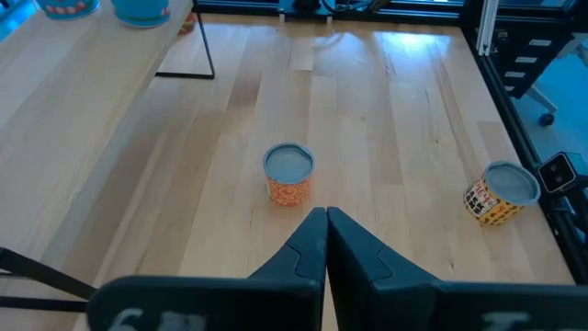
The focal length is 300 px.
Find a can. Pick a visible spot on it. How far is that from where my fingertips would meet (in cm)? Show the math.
Where the fingertips would meet: at (324, 220), depth ≈ 11.0 cm
Can: at (505, 189), depth ≈ 36.4 cm
Forward = object depth − fingertip depth = 36.4 − 11.0 = 25.4 cm
Right of the fingertips ≈ 24.9 cm
Down from the fingertips ≈ 0.8 cm
Total distance = √(forward² + right² + down²) = √(25.4² + 24.9² + 0.8²) = 35.6 cm
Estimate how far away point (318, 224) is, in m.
0.088
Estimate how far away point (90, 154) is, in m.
0.263
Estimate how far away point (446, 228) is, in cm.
39.3
